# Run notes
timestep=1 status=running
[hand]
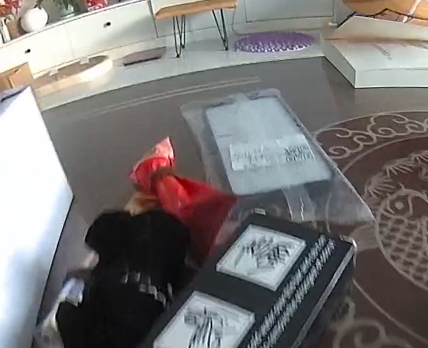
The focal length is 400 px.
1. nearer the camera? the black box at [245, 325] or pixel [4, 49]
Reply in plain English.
Weighing the black box at [245, 325] against pixel [4, 49] for camera distance, the nearer is the black box at [245, 325].
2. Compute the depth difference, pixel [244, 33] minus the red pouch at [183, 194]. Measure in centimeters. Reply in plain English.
Along the viewing axis, pixel [244, 33] lies beyond the red pouch at [183, 194] by 240.5 centimetres.
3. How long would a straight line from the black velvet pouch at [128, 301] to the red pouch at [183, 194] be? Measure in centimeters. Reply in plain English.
The real-world distance between the black velvet pouch at [128, 301] and the red pouch at [183, 194] is approximately 8.8 centimetres.
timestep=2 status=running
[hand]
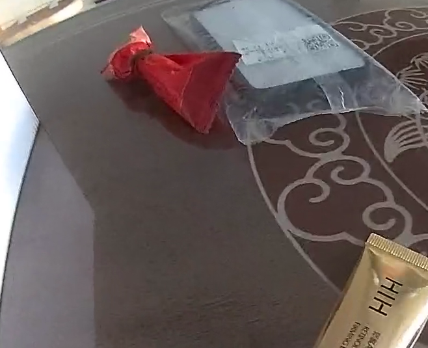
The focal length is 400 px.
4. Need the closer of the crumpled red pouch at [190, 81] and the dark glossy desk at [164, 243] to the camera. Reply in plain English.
The nearer to the camera, of the crumpled red pouch at [190, 81] and the dark glossy desk at [164, 243], is the dark glossy desk.
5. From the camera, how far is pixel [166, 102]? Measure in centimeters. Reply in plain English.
Pixel [166, 102] is at a depth of 23.7 centimetres.
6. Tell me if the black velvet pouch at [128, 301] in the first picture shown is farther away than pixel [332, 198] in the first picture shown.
No
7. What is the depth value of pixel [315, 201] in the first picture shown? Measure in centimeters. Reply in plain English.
The range from the camera to pixel [315, 201] in the first picture shown is 23.6 centimetres.
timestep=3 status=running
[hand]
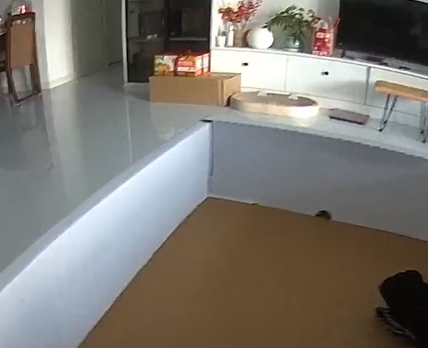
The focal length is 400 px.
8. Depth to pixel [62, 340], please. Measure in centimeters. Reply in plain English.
The distance between the lens and pixel [62, 340] is 25.9 centimetres.
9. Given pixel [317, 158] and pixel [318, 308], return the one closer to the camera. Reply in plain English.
In the comparison between pixel [317, 158] and pixel [318, 308], the closer to the camera is pixel [318, 308].
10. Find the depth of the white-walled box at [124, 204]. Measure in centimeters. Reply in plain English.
The estimated depth of the white-walled box at [124, 204] from the camera is 32.4 centimetres.
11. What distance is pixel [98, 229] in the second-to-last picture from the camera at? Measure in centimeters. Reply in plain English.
Pixel [98, 229] in the second-to-last picture sits 17.8 centimetres from the camera.
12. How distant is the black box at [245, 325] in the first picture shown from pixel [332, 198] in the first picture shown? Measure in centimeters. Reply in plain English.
Between pixel [332, 198] in the first picture shown and the black box at [245, 325] in the first picture shown, the distance is 11.8 centimetres.
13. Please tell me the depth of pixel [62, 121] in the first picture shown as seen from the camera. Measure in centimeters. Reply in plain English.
Looking through the camera, pixel [62, 121] in the first picture shown is about 46.9 centimetres away.
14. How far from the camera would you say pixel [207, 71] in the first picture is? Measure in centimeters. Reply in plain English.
Pixel [207, 71] in the first picture lies at roughly 51.1 centimetres from the camera.
